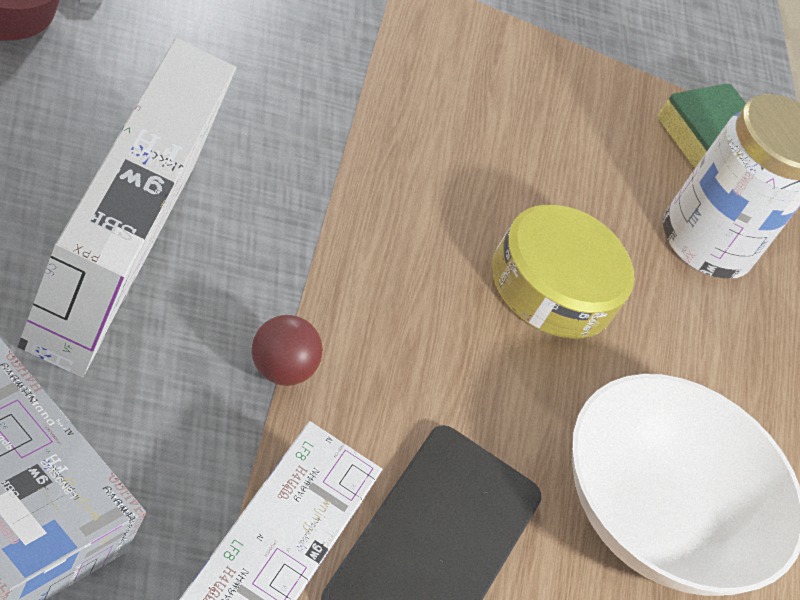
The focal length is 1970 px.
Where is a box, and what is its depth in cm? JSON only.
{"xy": [125, 208], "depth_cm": 103.0}
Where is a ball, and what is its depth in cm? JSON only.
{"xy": [287, 350], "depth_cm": 108.3}
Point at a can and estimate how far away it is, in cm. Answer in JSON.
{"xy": [562, 271], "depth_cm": 120.2}
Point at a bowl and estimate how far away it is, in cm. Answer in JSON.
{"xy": [685, 486], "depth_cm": 117.1}
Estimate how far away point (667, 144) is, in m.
1.373
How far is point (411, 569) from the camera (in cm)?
105.5
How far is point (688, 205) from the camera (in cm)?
128.0
